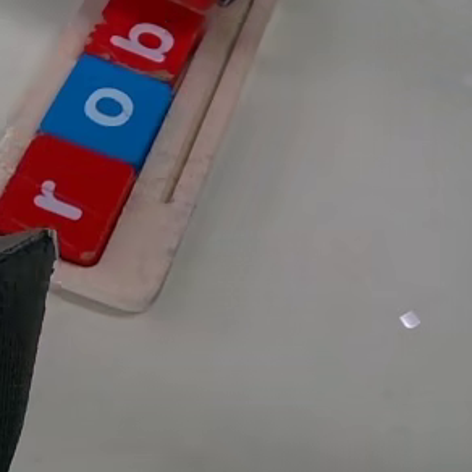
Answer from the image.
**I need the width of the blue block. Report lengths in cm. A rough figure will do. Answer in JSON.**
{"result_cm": 3}

